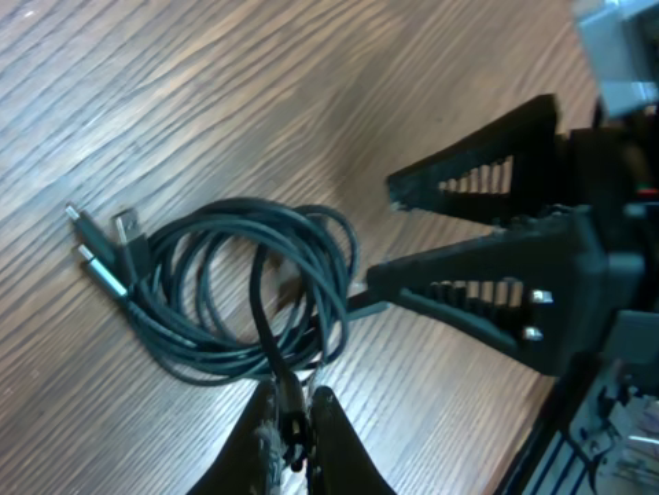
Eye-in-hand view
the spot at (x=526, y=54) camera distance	14.2 inches
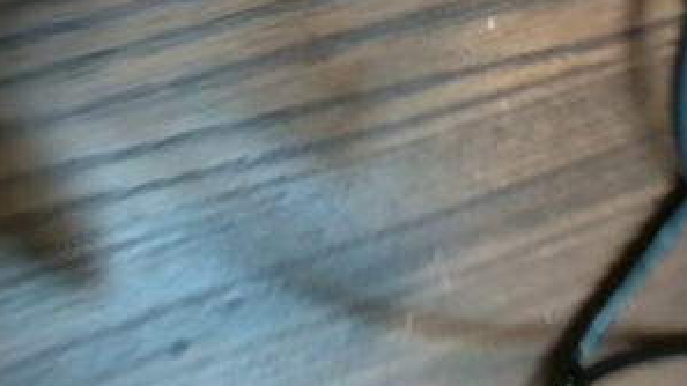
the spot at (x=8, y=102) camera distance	3.4 inches
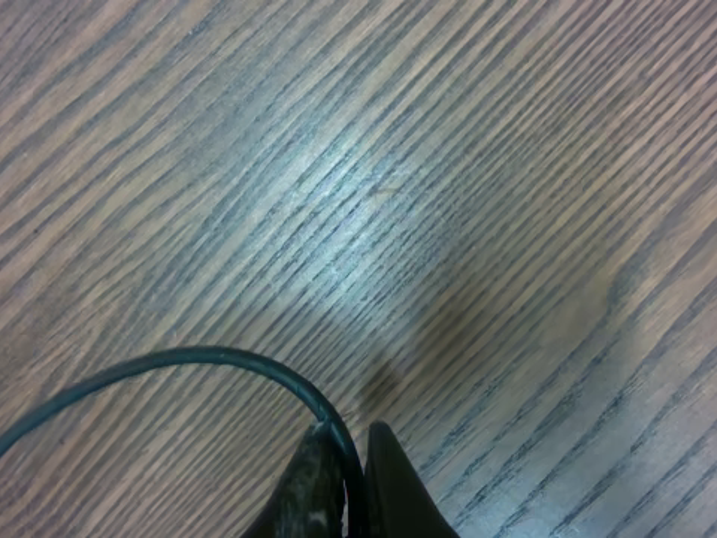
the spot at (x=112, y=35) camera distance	5.7 inches
